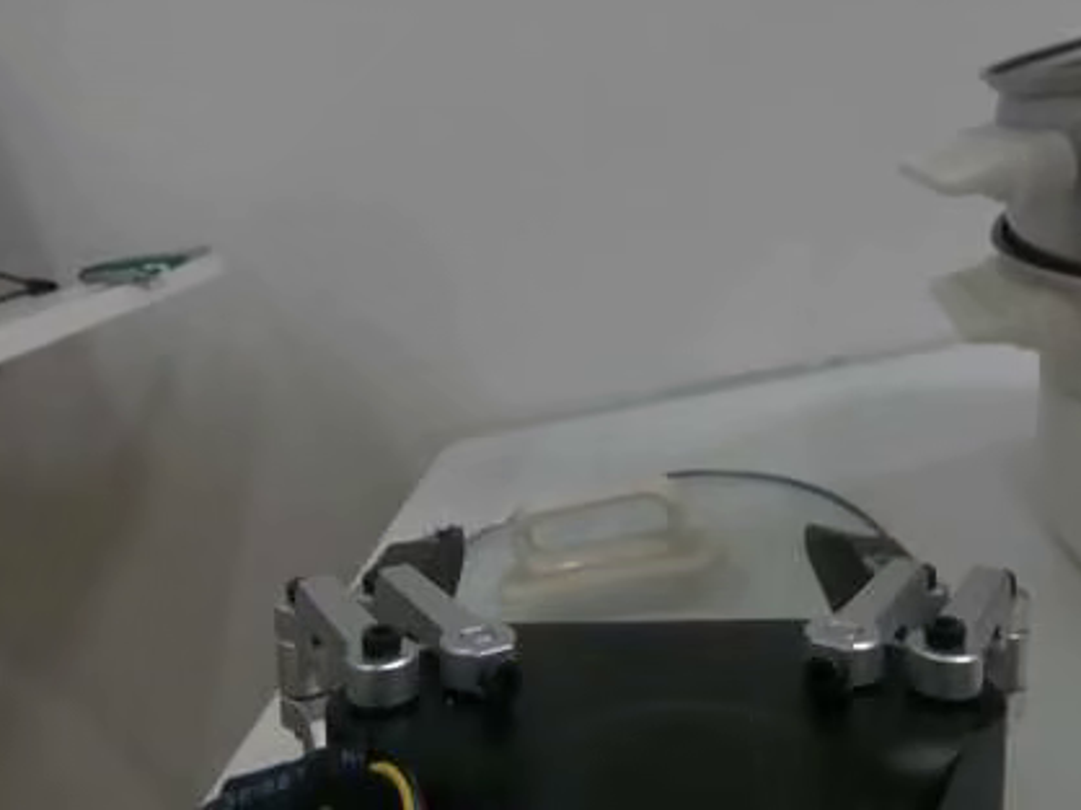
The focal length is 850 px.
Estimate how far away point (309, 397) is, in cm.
76.4
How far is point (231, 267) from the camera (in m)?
0.739
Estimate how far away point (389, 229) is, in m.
0.711
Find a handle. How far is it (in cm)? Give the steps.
Pixel: (1002, 164)
Endpoints: (925, 156), (1077, 171)
Size in pixels = sqrt((1077 - 925)**2 + (171 - 156)**2) = 153 px
True size ~ 5.8 cm
Depth = focal length * true size / size in pixels = 850 * 5.8 / 153 = 32.2 cm
